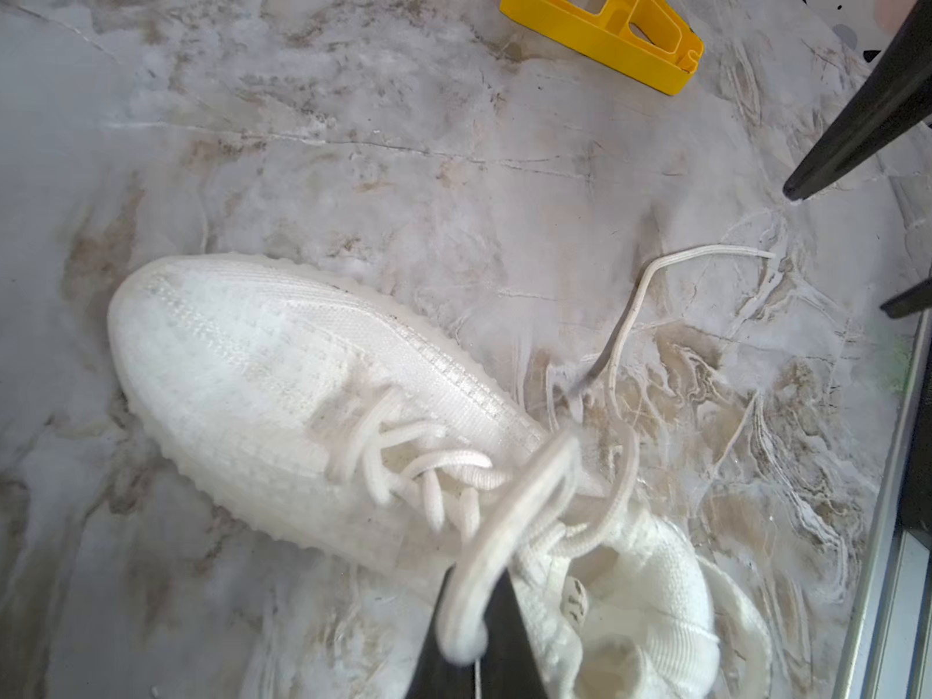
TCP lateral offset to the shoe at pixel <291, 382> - 5.8 centimetres to the left
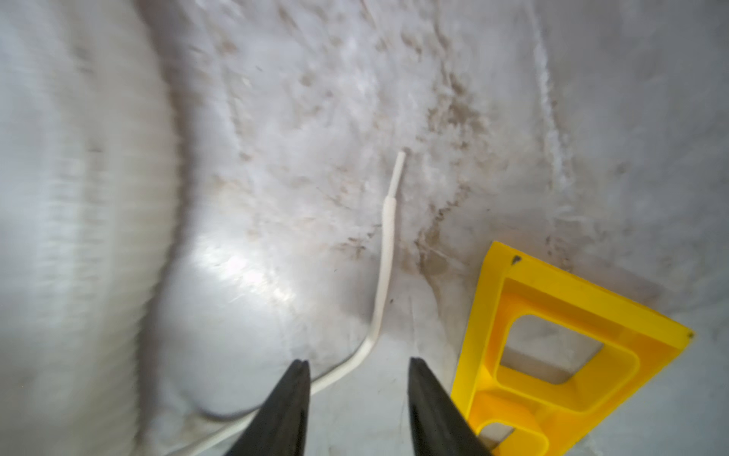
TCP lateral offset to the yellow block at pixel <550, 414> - 9.9 centimetres to the right
